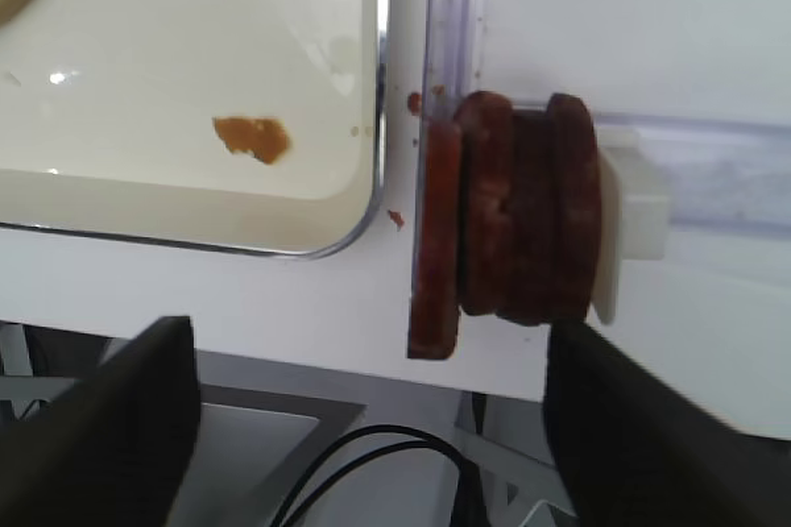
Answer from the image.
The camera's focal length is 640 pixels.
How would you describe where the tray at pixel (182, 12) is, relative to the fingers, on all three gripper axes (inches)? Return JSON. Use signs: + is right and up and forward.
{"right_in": -2, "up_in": 2, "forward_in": 4}
